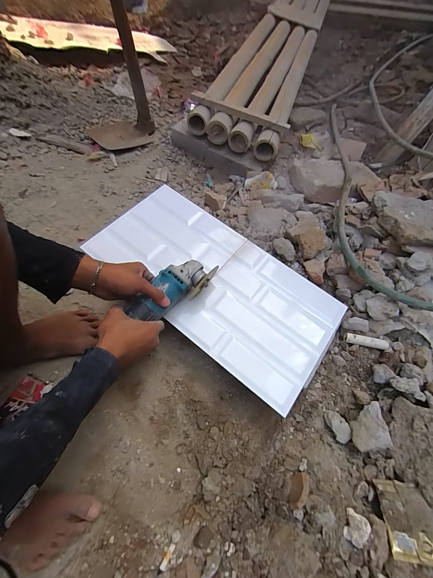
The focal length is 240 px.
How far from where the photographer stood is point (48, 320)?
0.531 m

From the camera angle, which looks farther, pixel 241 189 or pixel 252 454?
pixel 241 189

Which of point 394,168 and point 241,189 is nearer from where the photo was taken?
point 241,189

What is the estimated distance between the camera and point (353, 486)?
447 millimetres

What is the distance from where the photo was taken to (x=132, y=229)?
0.623 meters

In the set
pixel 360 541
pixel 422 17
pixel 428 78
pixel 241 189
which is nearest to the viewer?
pixel 360 541

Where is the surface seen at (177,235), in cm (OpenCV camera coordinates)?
(-10.1, -13.8, 62.7)

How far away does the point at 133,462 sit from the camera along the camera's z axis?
0.478m

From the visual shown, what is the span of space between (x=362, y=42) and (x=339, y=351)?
2.195m

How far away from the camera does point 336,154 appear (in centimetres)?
104.9

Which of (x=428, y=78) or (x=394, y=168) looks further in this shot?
(x=428, y=78)

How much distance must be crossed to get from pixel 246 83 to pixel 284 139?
0.895 feet

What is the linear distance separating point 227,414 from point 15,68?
119.4 cm

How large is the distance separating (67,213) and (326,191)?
796mm

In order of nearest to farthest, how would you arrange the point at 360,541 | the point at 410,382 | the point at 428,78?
the point at 360,541, the point at 410,382, the point at 428,78

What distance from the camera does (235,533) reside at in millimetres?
429

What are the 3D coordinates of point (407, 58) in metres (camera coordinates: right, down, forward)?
(1.190, -1.433, 1.504)

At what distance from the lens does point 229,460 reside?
0.489 m

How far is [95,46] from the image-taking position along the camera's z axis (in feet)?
3.572

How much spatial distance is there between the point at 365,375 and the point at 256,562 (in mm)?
407

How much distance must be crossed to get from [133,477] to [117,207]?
0.685 meters

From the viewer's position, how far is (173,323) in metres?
0.528

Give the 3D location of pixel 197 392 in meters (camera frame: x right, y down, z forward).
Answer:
(-0.043, 0.239, 0.557)
